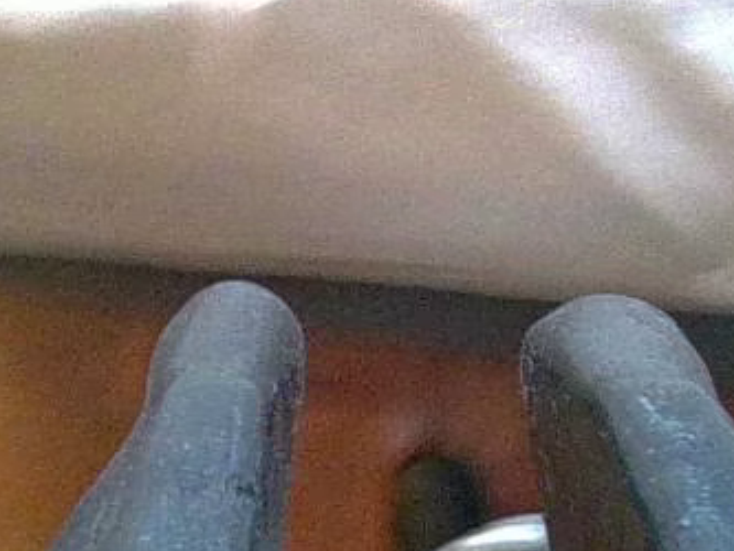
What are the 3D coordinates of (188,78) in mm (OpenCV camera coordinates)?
(-56, -62, 276)

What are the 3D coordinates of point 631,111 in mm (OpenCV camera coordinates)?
(81, -50, 271)

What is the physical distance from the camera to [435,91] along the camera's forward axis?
27.4 centimetres

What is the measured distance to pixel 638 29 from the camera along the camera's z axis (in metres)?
0.256

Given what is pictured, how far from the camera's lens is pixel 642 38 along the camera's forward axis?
0.842 feet

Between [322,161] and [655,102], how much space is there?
109 millimetres

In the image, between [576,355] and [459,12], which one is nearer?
[576,355]

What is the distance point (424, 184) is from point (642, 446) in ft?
0.798

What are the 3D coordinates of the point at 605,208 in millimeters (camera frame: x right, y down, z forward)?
(82, -23, 305)

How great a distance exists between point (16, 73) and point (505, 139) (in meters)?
0.158

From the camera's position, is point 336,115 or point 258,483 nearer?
point 258,483

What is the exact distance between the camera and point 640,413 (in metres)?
0.073

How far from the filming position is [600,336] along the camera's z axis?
8.6 centimetres

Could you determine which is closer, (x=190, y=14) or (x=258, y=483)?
(x=258, y=483)

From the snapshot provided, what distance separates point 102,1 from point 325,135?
0.262 ft

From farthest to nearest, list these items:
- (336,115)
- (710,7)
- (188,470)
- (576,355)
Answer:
(336,115) → (710,7) → (576,355) → (188,470)

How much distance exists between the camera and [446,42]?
0.261 metres

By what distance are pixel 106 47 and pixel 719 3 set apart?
0.592ft

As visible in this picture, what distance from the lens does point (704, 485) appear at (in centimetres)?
6.4

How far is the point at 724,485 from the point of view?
6.4 centimetres

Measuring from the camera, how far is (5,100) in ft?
0.950

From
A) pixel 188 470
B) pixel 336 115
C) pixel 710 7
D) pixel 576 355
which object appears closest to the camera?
pixel 188 470
